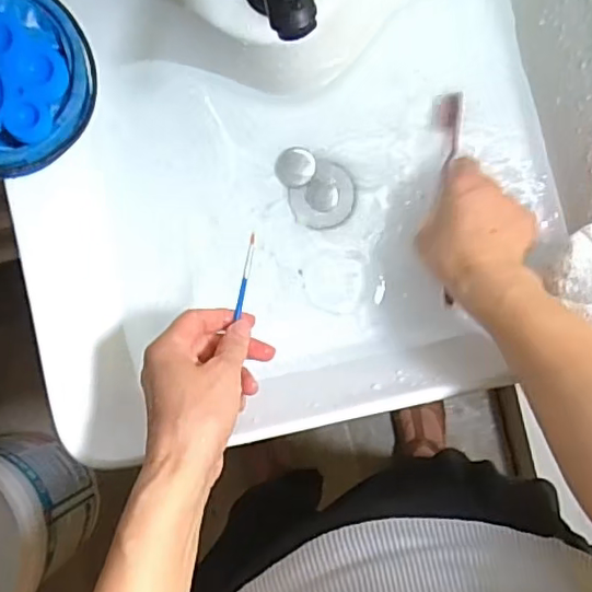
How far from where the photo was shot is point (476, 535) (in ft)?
1.248

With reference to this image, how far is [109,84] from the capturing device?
55.9 cm

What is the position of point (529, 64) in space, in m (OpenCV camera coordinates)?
(0.192, -0.191, 0.539)

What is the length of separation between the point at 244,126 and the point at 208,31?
0.334ft

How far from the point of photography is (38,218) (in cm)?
51.7

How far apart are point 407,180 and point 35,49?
31.1 centimetres

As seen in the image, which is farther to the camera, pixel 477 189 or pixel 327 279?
pixel 327 279

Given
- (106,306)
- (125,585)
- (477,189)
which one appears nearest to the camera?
(125,585)

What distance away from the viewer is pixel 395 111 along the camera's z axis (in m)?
0.573

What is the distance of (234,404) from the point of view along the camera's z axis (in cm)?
41.6

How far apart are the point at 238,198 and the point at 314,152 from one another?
0.262 ft

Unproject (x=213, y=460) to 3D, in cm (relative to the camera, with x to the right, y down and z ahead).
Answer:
(-5.0, 10.1, 39.8)

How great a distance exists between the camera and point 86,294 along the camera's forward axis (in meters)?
0.534

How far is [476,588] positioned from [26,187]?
16.71 inches

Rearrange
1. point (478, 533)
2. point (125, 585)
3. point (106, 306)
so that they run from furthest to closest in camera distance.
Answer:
point (106, 306)
point (478, 533)
point (125, 585)

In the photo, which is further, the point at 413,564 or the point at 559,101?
the point at 559,101

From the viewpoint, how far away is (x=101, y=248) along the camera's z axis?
21.69 inches

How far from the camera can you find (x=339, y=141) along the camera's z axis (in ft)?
1.902

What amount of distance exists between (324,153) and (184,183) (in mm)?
127

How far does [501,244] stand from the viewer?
469mm

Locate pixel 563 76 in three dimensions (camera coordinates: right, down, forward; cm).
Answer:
(20.7, -17.0, 50.7)

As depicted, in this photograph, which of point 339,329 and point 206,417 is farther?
point 339,329
